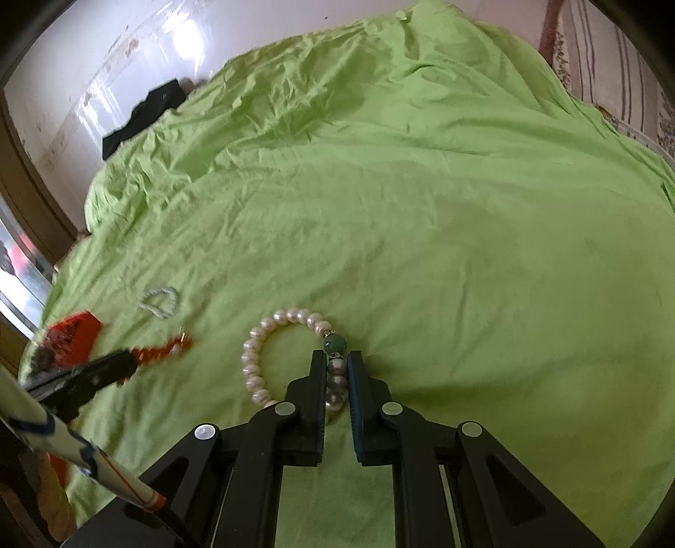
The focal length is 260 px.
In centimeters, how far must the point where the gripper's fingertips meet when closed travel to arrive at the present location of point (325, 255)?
7.7

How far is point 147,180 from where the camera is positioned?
1.266ft

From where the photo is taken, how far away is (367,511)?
0.247 feet

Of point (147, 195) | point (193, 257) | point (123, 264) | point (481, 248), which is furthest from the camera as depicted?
point (147, 195)

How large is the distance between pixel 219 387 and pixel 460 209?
0.636 feet

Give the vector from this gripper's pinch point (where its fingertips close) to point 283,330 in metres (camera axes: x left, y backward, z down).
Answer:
(0.030, -0.019, -0.013)

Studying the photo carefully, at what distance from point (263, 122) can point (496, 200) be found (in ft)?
1.090

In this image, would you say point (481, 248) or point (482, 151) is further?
point (482, 151)

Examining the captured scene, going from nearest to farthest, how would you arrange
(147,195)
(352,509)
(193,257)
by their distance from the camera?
1. (352,509)
2. (193,257)
3. (147,195)

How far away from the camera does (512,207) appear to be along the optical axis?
141mm

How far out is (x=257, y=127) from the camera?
0.318 meters

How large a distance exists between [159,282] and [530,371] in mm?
313

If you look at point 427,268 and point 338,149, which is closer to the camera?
point 427,268

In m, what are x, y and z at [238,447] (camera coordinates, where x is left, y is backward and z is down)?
(0.028, -0.062, 0.046)

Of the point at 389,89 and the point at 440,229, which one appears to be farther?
the point at 389,89

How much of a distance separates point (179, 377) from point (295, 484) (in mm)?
111

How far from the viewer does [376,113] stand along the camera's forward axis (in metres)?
0.272

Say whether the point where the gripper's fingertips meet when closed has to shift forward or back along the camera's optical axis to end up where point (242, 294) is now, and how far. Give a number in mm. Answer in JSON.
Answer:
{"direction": "forward", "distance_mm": 51}

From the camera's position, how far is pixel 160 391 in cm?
14.6

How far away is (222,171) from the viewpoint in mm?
330

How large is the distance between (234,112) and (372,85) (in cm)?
20.7

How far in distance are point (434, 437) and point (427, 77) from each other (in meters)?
0.325

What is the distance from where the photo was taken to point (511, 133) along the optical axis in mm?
167

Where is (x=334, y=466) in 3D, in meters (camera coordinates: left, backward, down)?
(-0.001, -0.092, 0.075)

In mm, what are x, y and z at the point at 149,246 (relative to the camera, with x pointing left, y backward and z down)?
(267, -303, -64)

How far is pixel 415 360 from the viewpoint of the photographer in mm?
110

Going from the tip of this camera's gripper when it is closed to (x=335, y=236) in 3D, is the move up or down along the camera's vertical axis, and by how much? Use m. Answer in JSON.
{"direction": "up", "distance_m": 0.076}
